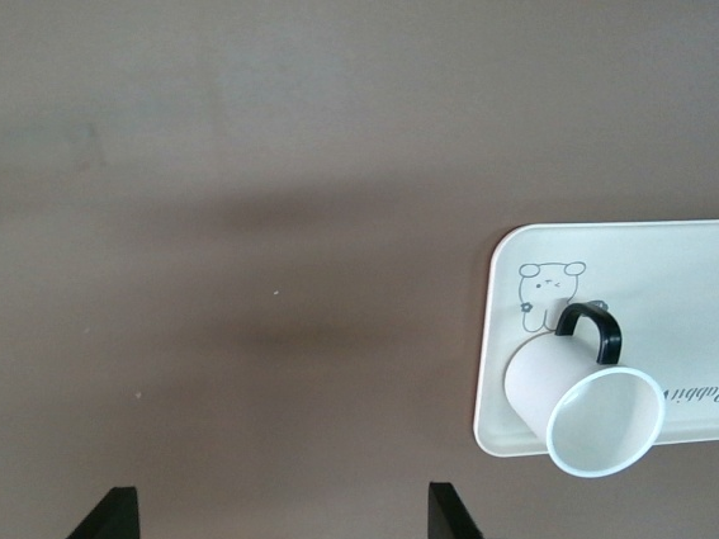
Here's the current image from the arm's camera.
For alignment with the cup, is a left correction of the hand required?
No.
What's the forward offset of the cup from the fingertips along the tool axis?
259 millimeters.
